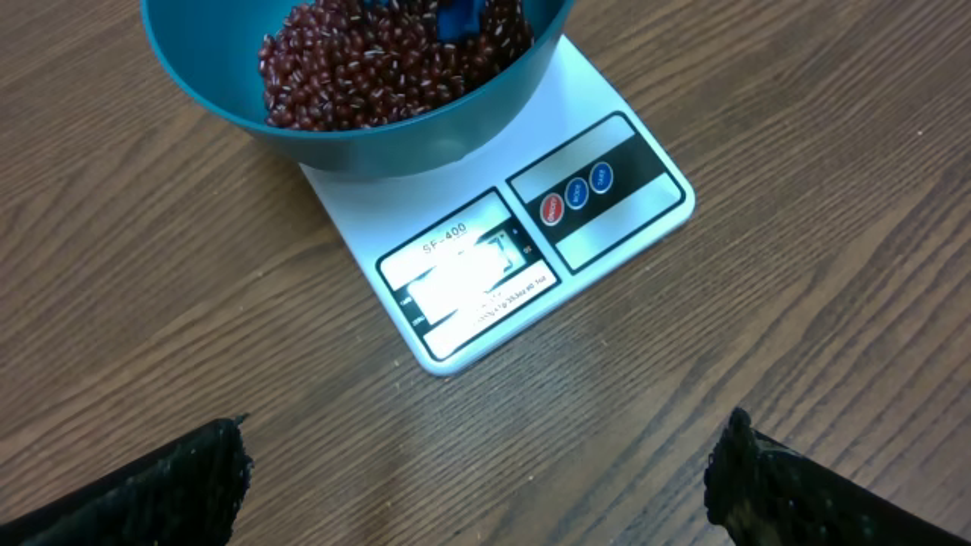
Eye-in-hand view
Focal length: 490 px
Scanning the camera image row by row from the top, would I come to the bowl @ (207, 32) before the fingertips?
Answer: Yes.
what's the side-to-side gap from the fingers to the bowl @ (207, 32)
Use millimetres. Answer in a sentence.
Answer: Lining my fingers up with the bowl @ (207, 32) takes a sideways move of 116 mm left.
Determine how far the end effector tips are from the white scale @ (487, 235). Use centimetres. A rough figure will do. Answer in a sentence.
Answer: The gap between the jaw tips and the white scale @ (487, 235) is about 14 cm.
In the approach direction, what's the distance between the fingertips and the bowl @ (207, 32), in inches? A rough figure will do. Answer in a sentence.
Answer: In the pointing direction, the distance still to close between the jaws and the bowl @ (207, 32) is 6 in.
